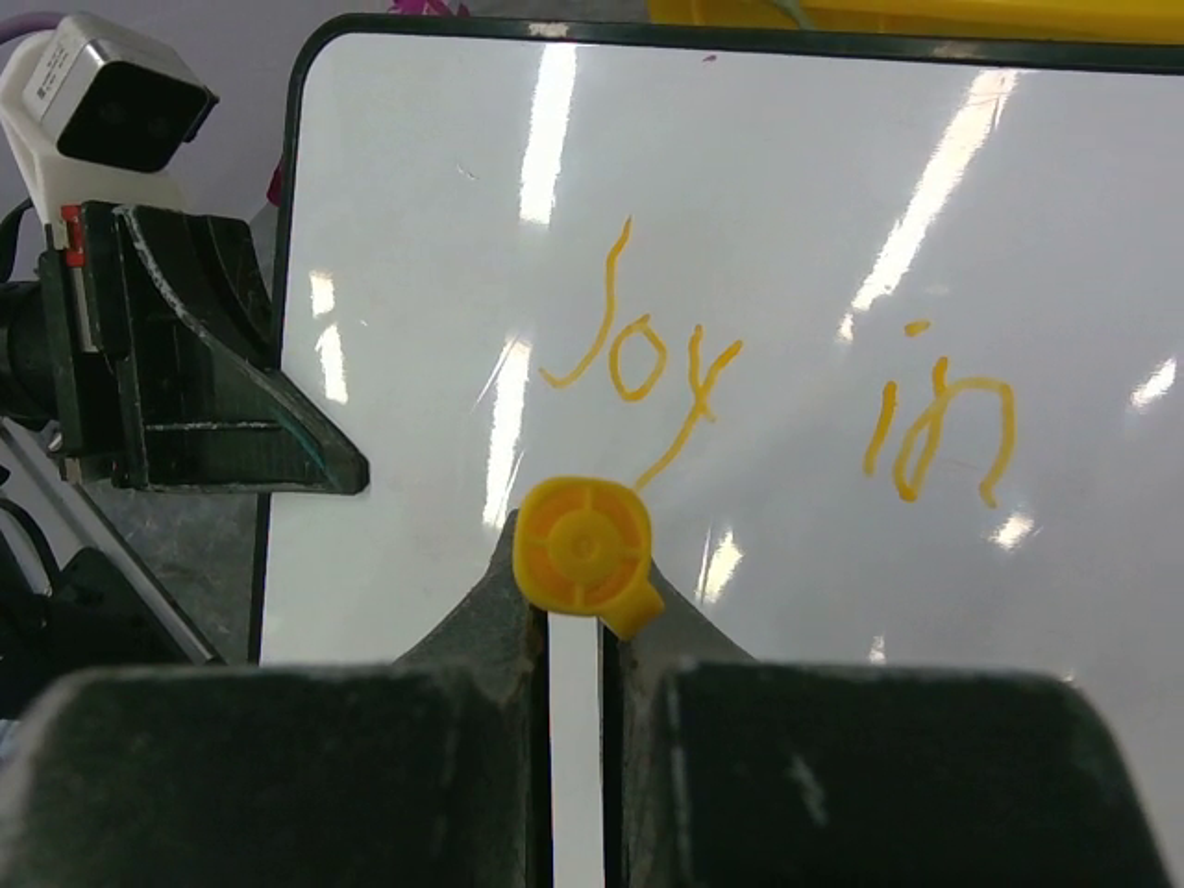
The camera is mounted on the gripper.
In the picture, would the whiteboard near 951,232 be moved right or left to get to the yellow cap near 581,535?

left

Which direction on screen, down or up, brings the yellow cap near 581,535 to the whiteboard near 951,232?

up

Compared with 3 cm, is the yellow cap near 581,535 narrower?

yes

From where the camera sits, is the whiteboard near 951,232 closer or farther than the yellow cap near 581,535?

farther

